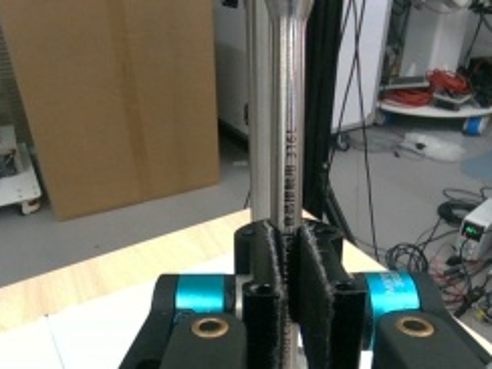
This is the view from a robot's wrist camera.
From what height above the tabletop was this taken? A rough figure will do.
274 millimeters
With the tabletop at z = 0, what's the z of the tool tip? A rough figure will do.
211 millimeters
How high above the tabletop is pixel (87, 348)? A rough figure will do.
0 millimeters
